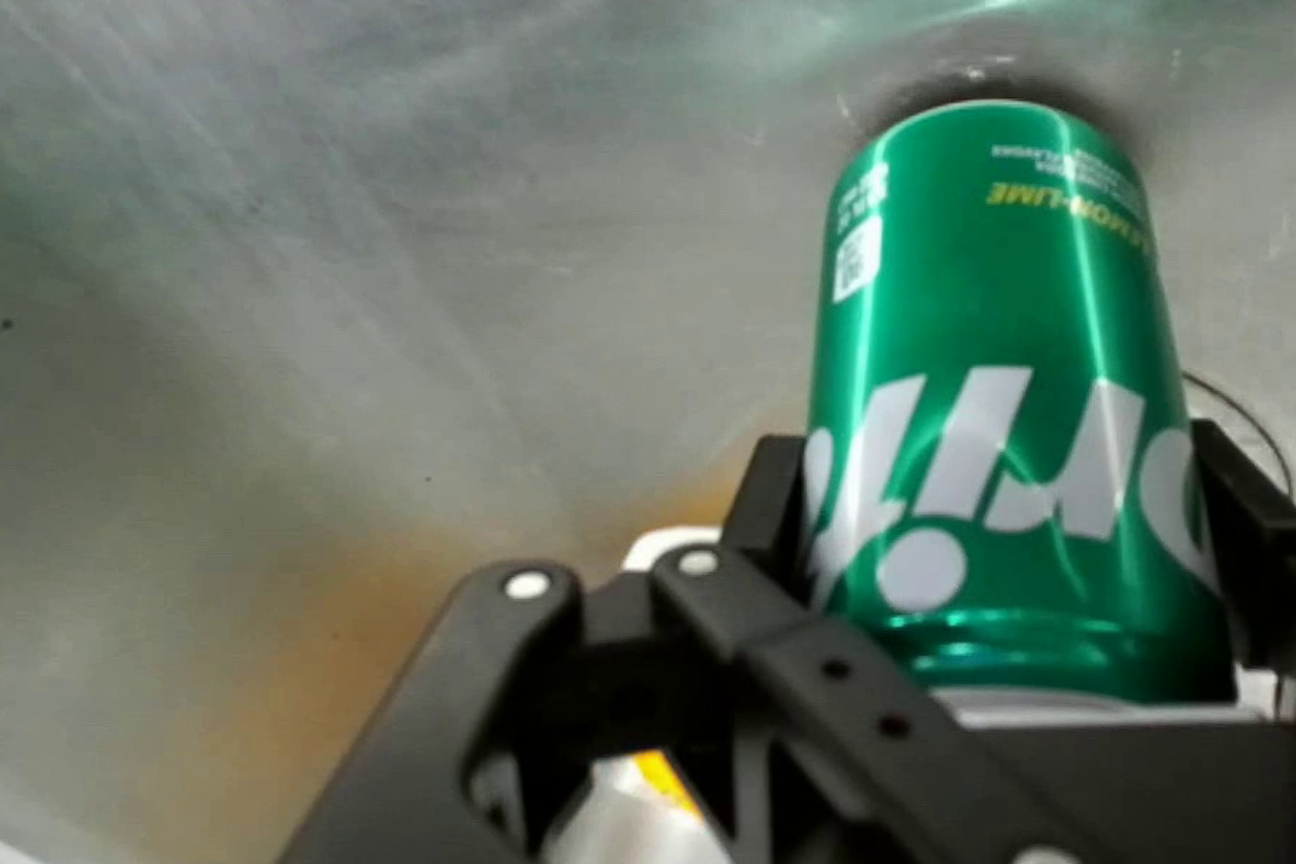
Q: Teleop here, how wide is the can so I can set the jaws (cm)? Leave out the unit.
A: 4.9
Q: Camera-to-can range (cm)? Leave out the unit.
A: 13.2
